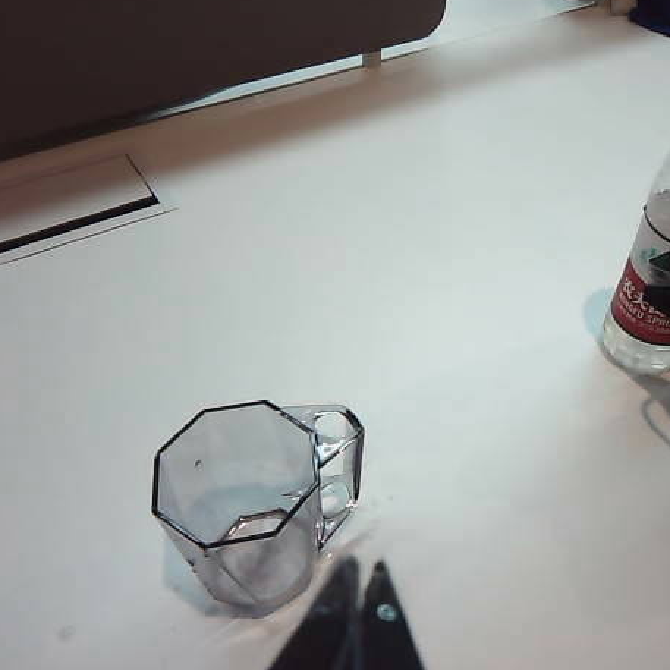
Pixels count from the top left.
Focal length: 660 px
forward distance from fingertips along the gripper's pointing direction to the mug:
0.234m
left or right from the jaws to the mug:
Left
